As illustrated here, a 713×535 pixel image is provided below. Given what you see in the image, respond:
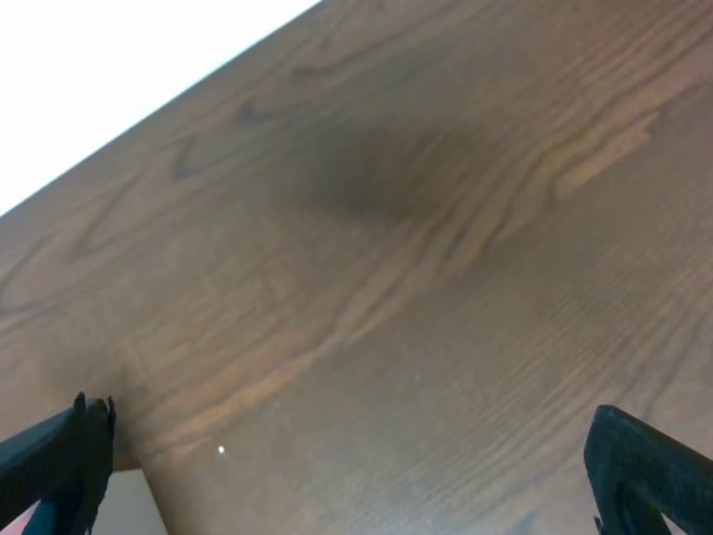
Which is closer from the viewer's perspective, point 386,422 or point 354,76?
point 386,422

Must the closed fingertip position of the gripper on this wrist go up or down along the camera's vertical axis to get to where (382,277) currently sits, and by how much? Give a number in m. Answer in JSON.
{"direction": "up", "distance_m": 0.026}

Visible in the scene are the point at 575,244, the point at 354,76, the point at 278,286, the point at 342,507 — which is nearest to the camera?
the point at 342,507

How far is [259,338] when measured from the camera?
1.424 feet

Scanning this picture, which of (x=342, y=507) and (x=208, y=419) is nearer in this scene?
(x=342, y=507)

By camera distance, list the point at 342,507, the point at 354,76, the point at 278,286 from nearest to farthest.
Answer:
the point at 342,507, the point at 278,286, the point at 354,76

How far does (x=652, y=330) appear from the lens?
0.376m

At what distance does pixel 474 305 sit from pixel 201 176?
307mm

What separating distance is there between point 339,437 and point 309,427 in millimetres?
27

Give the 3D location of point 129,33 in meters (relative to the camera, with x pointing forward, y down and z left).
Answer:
(0.465, -0.230, 0.223)

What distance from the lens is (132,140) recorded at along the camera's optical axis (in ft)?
1.760

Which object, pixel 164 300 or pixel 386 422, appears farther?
pixel 164 300

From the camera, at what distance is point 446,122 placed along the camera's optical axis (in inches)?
18.46

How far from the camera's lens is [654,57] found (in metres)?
0.450

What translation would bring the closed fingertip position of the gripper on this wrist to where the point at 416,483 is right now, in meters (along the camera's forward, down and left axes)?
(0.278, 0.133, -0.048)

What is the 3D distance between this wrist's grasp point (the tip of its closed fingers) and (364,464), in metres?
0.314

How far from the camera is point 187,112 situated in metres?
0.535

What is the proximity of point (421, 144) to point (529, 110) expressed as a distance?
106 millimetres

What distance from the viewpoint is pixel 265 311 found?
44.1cm

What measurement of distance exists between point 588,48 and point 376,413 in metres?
0.398

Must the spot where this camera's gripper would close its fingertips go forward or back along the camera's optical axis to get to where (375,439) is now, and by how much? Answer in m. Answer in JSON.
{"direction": "forward", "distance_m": 0.294}

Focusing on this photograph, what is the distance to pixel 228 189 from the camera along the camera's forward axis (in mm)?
492

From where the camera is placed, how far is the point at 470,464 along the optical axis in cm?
37.1

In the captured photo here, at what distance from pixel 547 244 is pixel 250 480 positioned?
31.8 centimetres

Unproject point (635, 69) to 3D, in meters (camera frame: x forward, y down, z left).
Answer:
(0.449, -0.185, -0.259)

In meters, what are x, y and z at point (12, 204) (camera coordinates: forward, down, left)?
(0.539, -0.072, 0.393)

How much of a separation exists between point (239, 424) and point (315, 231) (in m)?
0.186
